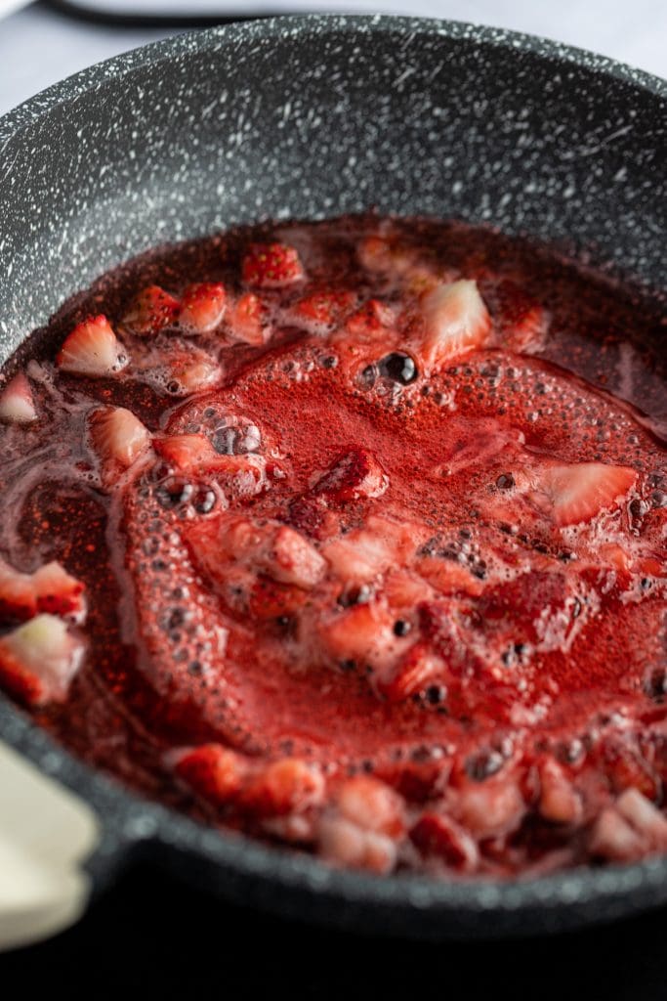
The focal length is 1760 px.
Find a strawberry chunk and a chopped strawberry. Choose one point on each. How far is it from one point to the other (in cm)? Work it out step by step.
Strawberry chunk: at (271, 550), depth ≈ 42.1 cm
Chopped strawberry: at (213, 462), depth ≈ 44.6 cm
Gap across the image ≈ 2.7 cm
Depth gap = 44.6 - 42.1 = 2.5 cm
Straight-line distance = √(gap across the image² + depth gap²) = √(2.7² + 2.5²) = 3.7 cm
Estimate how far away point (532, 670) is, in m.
0.416
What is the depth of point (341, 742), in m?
0.399
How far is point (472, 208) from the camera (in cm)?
51.7
